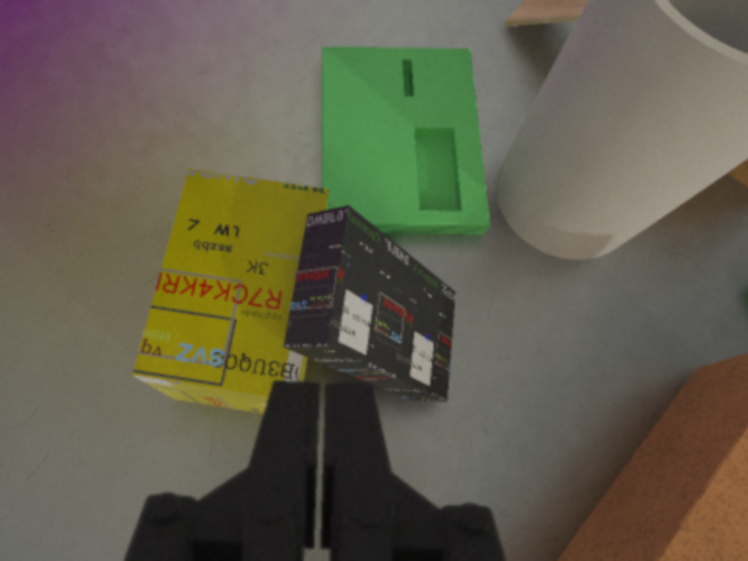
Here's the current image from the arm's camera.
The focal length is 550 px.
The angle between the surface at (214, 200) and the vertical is 90°.
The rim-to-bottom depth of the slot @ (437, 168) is 0.009 metres.
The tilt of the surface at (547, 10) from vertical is 51°.
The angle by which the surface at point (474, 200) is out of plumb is 90°.
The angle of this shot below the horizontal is 69°.
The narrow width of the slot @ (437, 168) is 0.024 metres.
